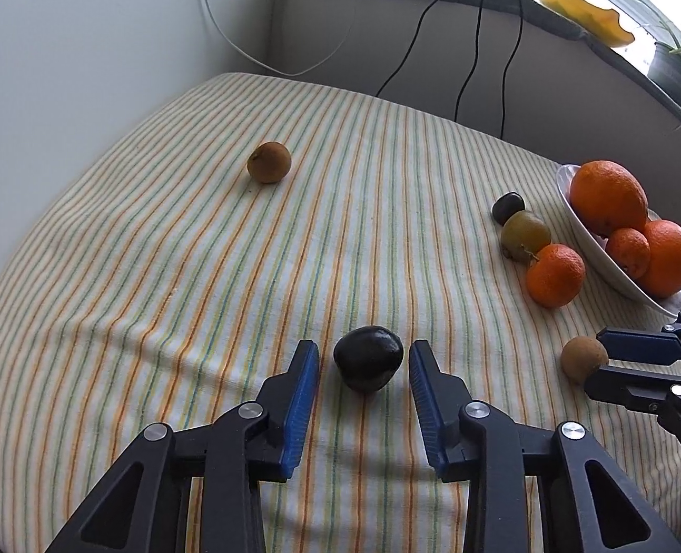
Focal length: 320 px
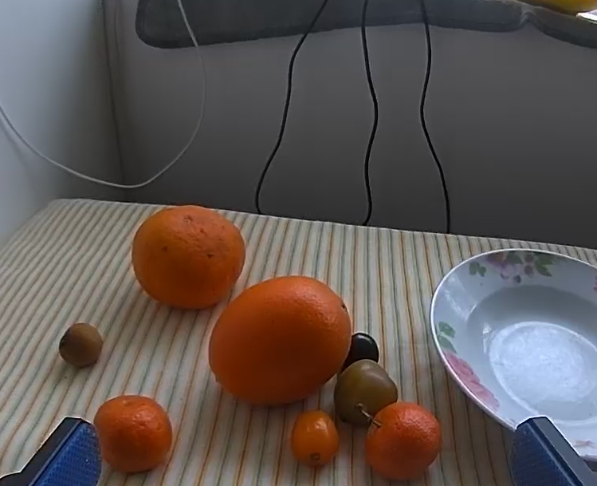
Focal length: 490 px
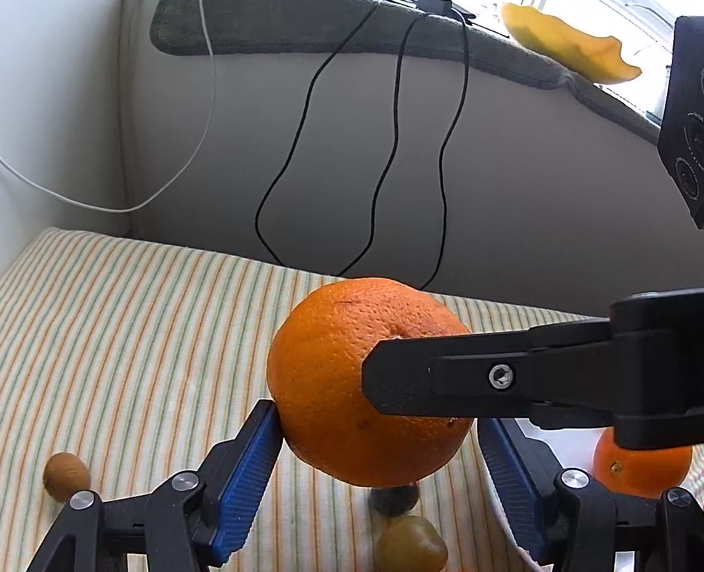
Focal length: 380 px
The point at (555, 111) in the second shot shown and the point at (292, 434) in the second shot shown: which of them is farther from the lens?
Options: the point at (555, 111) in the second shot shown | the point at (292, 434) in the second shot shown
the point at (555, 111) in the second shot shown
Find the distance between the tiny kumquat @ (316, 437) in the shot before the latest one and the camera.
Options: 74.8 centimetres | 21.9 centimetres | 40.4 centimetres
21.9 centimetres
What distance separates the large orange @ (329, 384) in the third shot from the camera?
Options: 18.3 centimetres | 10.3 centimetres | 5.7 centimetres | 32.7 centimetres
10.3 centimetres
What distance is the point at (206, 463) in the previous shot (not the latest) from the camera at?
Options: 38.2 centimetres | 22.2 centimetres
22.2 centimetres
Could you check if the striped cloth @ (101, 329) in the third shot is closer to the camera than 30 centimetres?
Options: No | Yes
Yes
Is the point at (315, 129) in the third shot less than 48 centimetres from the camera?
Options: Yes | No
Yes
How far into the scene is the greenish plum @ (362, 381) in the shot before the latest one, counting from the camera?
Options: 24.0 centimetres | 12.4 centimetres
24.0 centimetres
